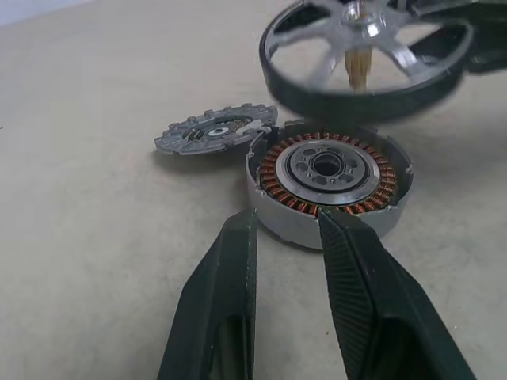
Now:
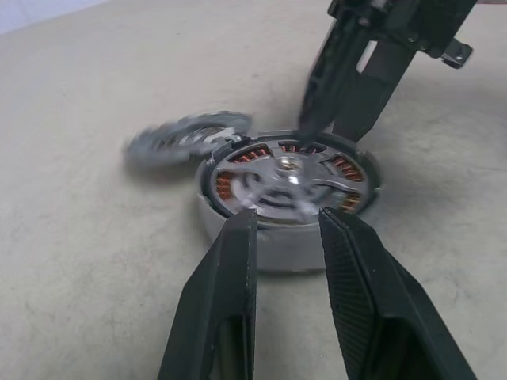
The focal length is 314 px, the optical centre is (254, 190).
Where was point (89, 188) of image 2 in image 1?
[124, 174]
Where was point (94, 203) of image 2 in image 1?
[131, 187]
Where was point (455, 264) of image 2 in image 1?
[465, 234]
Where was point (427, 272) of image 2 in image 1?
[440, 241]
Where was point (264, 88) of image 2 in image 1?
hidden
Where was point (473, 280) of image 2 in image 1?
[481, 247]
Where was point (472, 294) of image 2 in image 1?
[481, 259]
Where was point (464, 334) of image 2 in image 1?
[475, 291]
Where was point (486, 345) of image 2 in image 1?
[494, 299]
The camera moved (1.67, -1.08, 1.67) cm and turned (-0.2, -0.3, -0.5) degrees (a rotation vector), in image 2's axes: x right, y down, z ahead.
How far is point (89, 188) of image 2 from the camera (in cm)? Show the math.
In image 1: (124, 174)
Lens distortion: small
Without the rotation = (124, 174) rotated by (0.2, 0.3, 0.5) degrees = (126, 172)
Parallax in x = 126 - 89 = 37 px
Pixels from centre = 126 - 254 = -128 px
Depth = (focal length × move right - pixels from centre × move ahead) / parallax = (314 × 1.67 - (-128) × 1.67) / 37 = (524.38 - (-213.76)) / 37 = 738.14 / 37 = 19.9 cm
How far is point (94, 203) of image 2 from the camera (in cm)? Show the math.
In image 1: (131, 187)
Lens distortion: small
Without the rotation = (131, 187) rotated by (0.2, 0.3, 0.5) degrees = (133, 185)
Parallax in x = 133 - 94 = 39 px
Pixels from centre = 133 - 254 = -121 px
Depth = (focal length × move right - pixels from centre × move ahead) / parallax = (314 × 1.67 - (-121) × 1.67) / 39 = (524.38 - (-202.07)) / 39 = 726.45 / 39 = 18.6 cm
